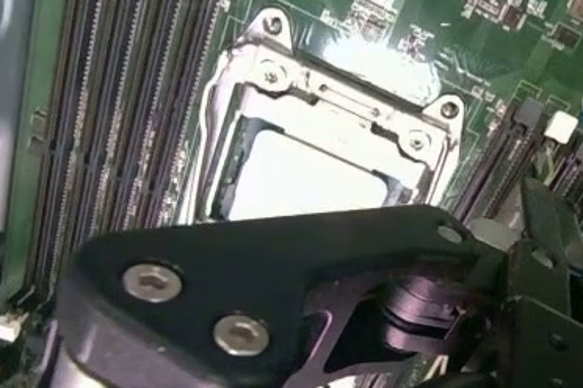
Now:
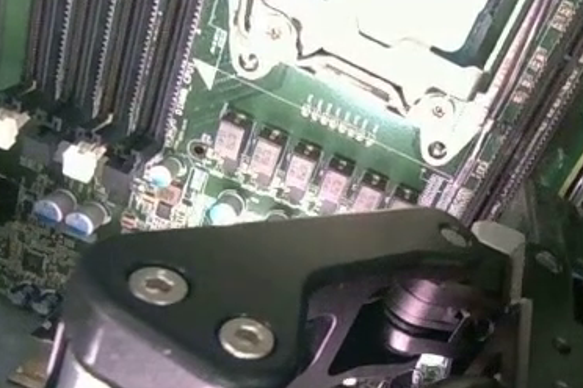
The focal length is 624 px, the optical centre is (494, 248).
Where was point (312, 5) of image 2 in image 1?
hidden
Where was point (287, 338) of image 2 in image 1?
on the gripper
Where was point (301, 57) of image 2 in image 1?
hidden
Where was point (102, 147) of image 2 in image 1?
hidden
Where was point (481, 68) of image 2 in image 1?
hidden
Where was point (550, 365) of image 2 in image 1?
on the gripper
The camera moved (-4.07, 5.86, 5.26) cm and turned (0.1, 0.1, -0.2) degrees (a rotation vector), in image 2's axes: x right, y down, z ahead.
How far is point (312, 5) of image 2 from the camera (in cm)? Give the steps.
In image 1: hidden, so can't triangulate
Depth by eye: about 15.4 cm
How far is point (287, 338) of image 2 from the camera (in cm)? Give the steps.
In image 1: it moves with the camera, so can't triangulate
Depth by eye: about 7.6 cm
